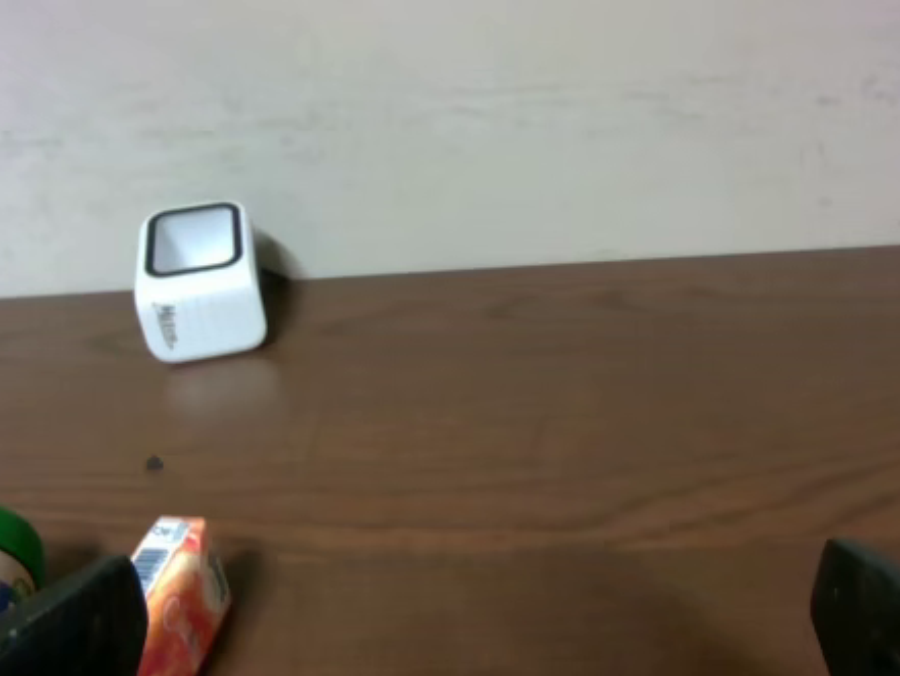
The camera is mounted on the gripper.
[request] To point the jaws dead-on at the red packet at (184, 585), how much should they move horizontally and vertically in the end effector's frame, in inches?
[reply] Move the gripper 4.3 inches to the left and 4.4 inches down.
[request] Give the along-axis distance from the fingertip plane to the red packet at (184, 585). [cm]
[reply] Roughly 12.3 centimeters ahead of the tips.
